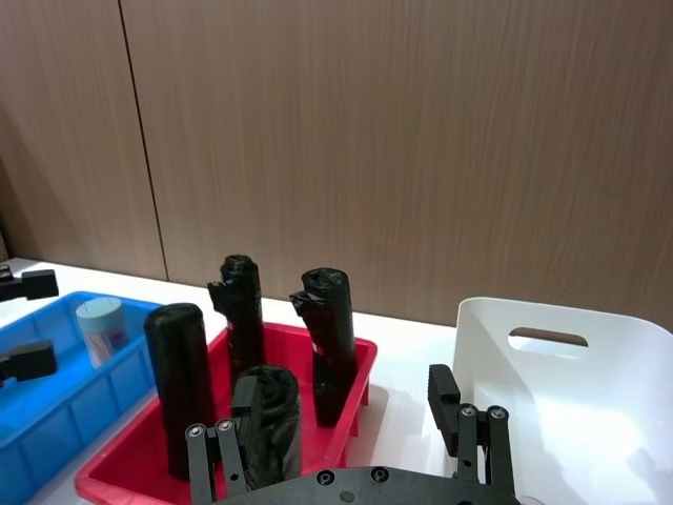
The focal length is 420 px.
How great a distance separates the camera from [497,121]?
499 mm

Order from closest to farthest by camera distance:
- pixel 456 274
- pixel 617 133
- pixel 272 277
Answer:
pixel 617 133 < pixel 456 274 < pixel 272 277

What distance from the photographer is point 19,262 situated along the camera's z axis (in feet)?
2.75

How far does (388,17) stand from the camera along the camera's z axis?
0.49m

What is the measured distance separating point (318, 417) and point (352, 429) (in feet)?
0.12

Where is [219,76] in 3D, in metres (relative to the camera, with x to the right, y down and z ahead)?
(-0.164, -0.252, 0.587)

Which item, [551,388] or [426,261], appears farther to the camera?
[426,261]

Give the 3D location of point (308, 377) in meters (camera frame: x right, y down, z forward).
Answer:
(-0.030, 0.146, 0.486)

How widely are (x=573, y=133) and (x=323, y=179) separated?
31.9 centimetres

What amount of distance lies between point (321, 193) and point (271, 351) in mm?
240

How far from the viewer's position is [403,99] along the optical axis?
20.58 inches

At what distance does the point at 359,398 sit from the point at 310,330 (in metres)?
0.08

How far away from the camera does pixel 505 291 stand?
1.882 ft

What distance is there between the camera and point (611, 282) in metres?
0.53

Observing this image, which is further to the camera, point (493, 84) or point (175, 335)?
point (493, 84)

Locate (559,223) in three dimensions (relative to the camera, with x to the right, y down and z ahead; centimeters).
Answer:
(28.4, -3.7, 51.9)

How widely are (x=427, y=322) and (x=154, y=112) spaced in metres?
0.53

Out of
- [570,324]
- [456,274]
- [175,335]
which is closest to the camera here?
[175,335]

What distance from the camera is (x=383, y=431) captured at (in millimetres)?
428

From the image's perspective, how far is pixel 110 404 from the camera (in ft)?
1.40

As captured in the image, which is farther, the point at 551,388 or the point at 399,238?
the point at 399,238

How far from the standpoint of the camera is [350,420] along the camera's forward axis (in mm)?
348

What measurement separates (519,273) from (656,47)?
28.6 centimetres
